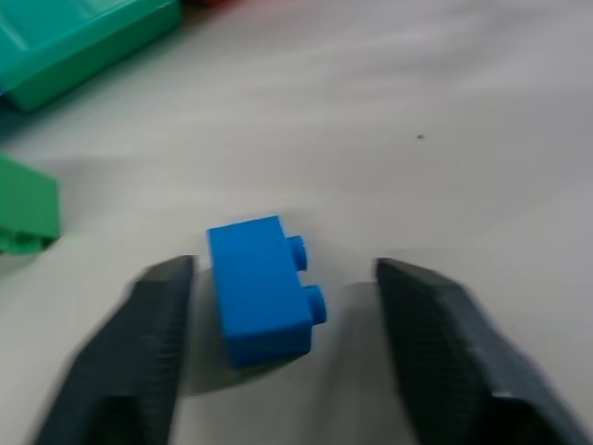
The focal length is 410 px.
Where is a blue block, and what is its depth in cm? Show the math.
Pixel: (270, 315)
Endpoints: (219, 299), (300, 283)
Apparent size = √((300 - 219)² + (299 - 283)²) = 83 px
Real size ≈ 2.0 cm
Depth = focal length × real size / apparent size = 410 × 2.0 / 83 = 9.9 cm
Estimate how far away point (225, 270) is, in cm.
10.3
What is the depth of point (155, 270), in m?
0.096
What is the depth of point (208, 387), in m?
0.093
